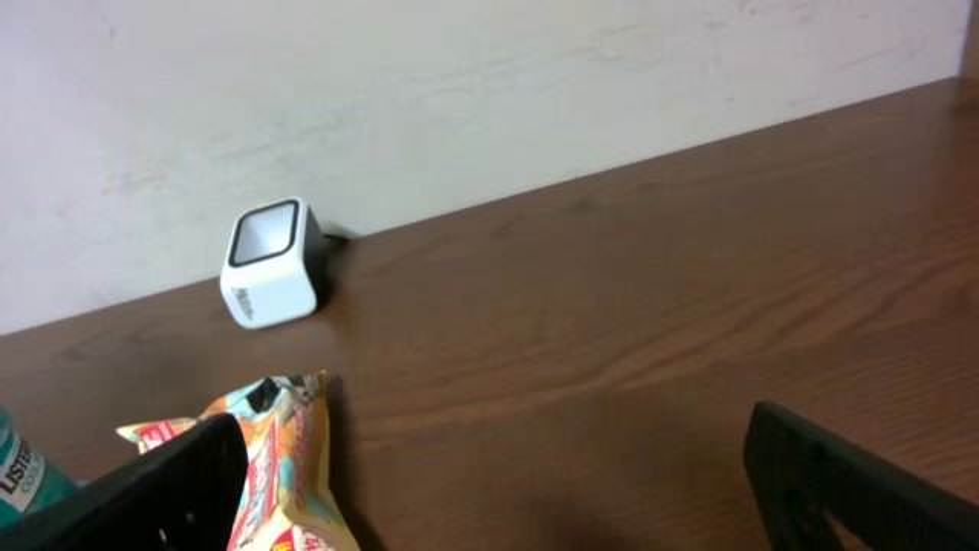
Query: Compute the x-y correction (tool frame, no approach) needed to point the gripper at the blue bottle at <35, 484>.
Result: left by 253mm, down by 152mm
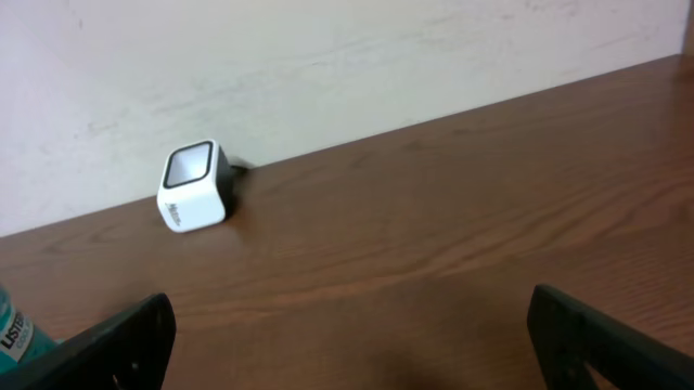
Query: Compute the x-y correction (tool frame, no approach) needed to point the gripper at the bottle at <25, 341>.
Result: left by 253mm, down by 151mm
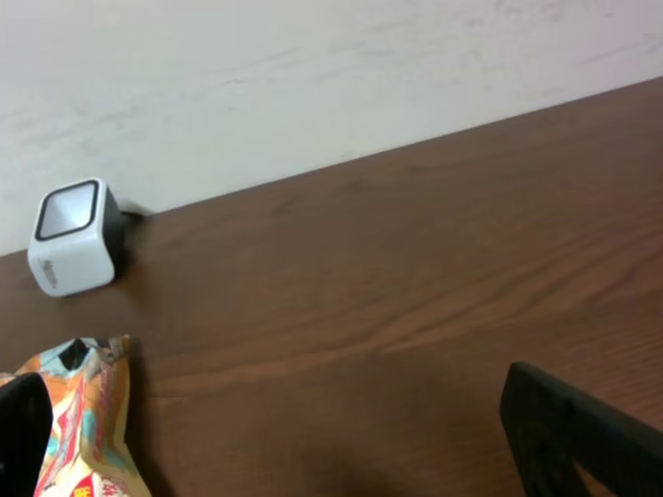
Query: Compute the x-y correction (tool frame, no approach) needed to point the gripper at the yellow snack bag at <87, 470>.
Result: left by 89mm, down by 121mm
